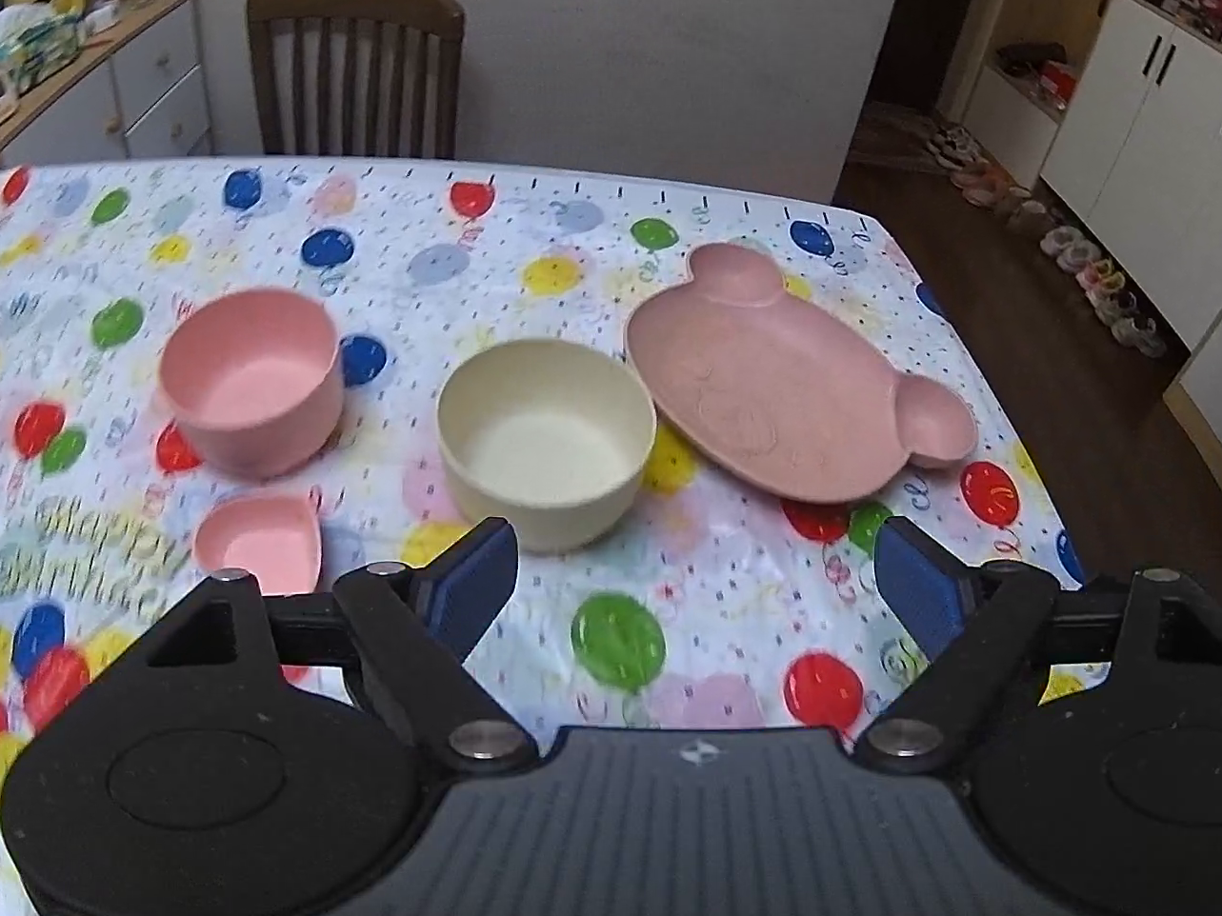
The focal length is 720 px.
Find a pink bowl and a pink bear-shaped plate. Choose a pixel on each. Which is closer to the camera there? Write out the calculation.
Pink bowl: pixel (252, 383), depth ≈ 37.2 cm
Pink bear-shaped plate: pixel (787, 396), depth ≈ 46.7 cm
Compare the depths: 37.2 < 46.7
Closer to the camera: pink bowl
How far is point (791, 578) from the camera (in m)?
0.365
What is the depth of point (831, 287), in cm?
56.9
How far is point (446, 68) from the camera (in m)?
0.995
